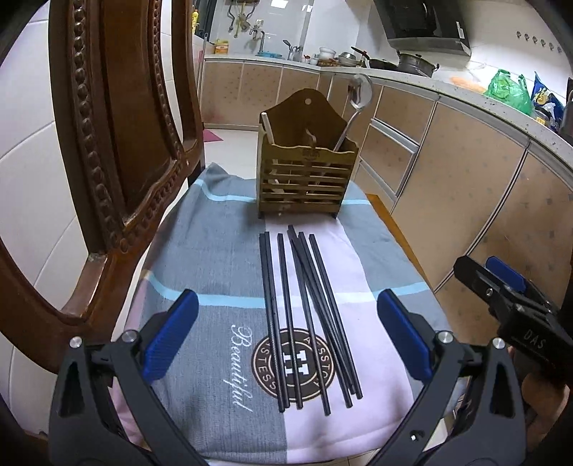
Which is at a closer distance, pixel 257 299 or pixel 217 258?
pixel 257 299

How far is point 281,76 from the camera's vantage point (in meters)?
1.757

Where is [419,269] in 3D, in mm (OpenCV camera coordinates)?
(227, 71, 321)

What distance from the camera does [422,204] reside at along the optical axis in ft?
2.304

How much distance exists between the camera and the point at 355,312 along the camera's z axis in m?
0.241

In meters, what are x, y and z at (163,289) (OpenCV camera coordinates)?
(-0.144, 0.072, 0.221)

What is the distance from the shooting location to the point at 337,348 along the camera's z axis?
201mm

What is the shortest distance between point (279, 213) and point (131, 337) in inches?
12.59

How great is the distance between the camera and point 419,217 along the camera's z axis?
2.341 ft

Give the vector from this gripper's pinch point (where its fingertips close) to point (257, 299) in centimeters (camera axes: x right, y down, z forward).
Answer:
(-3.3, 4.8, 11.5)

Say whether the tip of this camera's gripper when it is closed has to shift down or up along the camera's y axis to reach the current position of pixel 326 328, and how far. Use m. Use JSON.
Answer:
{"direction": "down", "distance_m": 0.076}

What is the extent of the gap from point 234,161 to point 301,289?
1.411 m

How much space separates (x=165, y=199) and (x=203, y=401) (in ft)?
0.754

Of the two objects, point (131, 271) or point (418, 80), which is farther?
point (418, 80)

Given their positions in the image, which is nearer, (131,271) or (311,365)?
(131,271)

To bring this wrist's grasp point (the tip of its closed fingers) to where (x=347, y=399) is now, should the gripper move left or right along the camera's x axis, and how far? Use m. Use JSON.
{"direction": "right", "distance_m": 0.058}

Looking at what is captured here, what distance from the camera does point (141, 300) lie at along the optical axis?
17.8 cm

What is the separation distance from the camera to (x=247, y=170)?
141.6 cm

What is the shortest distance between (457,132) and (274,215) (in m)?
0.654

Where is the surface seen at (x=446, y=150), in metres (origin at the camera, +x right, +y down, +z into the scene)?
(0.537, -0.261, 0.560)

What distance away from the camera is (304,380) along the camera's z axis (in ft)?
0.570

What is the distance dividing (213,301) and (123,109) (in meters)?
0.227

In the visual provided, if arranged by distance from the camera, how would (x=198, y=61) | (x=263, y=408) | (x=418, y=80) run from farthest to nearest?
(x=198, y=61), (x=418, y=80), (x=263, y=408)

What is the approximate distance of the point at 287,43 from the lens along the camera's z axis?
5.522 feet

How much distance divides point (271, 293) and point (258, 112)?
2149 mm

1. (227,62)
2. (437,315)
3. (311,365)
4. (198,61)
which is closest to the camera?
(311,365)

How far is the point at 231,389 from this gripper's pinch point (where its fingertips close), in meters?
0.127
